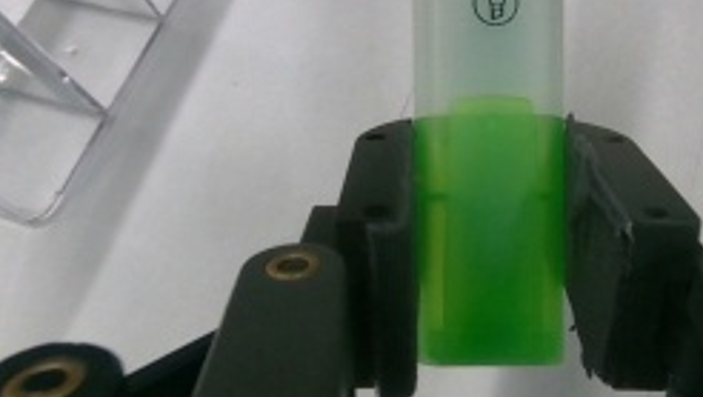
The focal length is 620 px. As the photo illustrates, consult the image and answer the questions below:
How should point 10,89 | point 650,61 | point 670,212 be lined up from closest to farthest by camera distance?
1. point 670,212
2. point 650,61
3. point 10,89

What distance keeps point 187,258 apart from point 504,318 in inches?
5.24

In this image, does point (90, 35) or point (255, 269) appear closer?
point (255, 269)

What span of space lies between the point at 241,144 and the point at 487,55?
5.35 inches

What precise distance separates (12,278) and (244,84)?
95 millimetres

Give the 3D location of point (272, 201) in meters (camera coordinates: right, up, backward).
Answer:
(-0.024, -0.001, -0.200)

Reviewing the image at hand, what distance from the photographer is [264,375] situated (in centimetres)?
6.1

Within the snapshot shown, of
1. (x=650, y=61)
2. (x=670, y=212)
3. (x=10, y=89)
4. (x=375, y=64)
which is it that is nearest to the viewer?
(x=670, y=212)

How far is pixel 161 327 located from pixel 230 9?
0.12 meters

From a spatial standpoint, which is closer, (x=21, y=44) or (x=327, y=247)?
(x=327, y=247)

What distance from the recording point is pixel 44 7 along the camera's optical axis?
255 millimetres

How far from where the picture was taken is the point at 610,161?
8.4 centimetres

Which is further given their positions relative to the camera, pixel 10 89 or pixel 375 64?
pixel 10 89

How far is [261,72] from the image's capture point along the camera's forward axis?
223mm

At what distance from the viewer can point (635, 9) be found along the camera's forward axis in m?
0.20

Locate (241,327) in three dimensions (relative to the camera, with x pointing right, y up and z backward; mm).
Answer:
(-11, -14, -68)

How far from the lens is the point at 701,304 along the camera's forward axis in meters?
0.07

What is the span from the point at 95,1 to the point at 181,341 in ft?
0.44

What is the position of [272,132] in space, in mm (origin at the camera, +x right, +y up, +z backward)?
(-25, 21, -210)

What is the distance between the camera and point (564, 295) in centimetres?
9.2

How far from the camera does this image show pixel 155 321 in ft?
0.63

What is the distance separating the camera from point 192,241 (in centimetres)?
20.0

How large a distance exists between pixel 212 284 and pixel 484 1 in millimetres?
132
